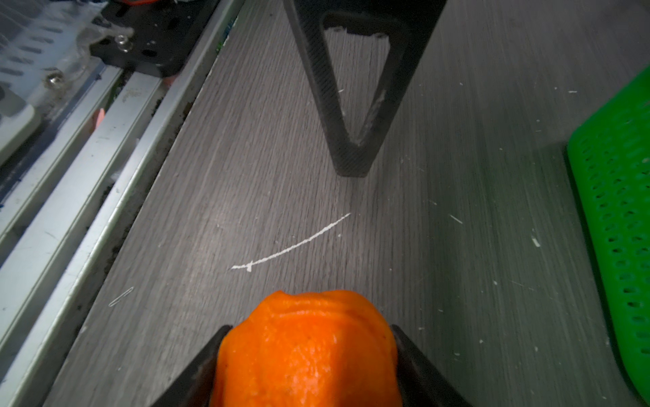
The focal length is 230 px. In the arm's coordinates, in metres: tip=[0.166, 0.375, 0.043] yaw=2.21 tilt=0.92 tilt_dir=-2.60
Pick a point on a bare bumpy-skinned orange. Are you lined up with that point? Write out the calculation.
Bare bumpy-skinned orange: pixel (312, 349)
Where the gripper would land if lowered straight down: (314, 335)
Error right in the picture ≈ -0.004 m
Error up in the picture ≈ -0.002 m
Picture right, in the arm's axes = (cos(yaw), sin(yaw)) = (cos(2.21), sin(2.21)) = (-0.597, 0.803)
Picture up, in the arm's axes = (-sin(yaw), cos(yaw)) = (-0.803, -0.597)
Move = error right × picture right + error up × picture up = -0.004 × (-0.597, 0.803) + (-0.002) × (-0.803, -0.597) = (0.004, -0.002) m
New position = tip + move = (0.166, 0.375) + (0.004, -0.002) = (0.170, 0.373) m
Distance to move = √(0.004² + (-0.002)²) = 0.004 m
Lined up (within 0.02 m)? 0.004 < 0.02, so yes
